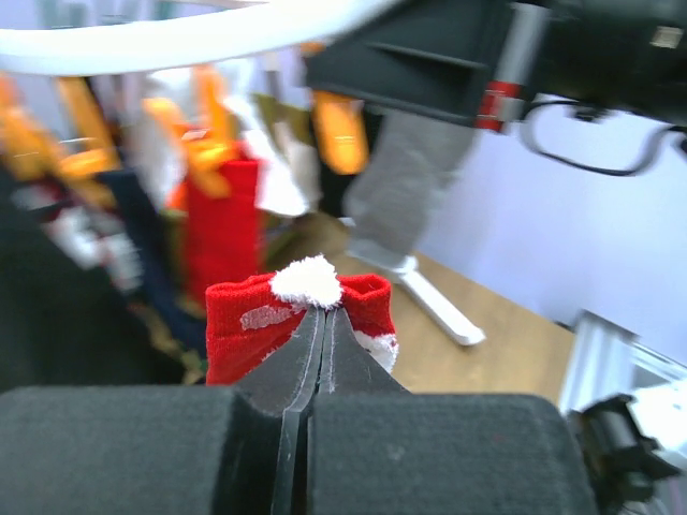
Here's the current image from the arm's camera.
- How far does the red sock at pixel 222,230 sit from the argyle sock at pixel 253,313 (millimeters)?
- About 105 mm, straight-line.
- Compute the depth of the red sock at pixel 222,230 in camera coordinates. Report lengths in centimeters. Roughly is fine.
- 23 cm.
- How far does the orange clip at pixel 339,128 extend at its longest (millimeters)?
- 39 mm.
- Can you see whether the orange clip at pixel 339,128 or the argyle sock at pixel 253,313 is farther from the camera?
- The orange clip lies farther out.
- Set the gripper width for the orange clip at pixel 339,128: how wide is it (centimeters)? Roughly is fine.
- Around 2 cm across.
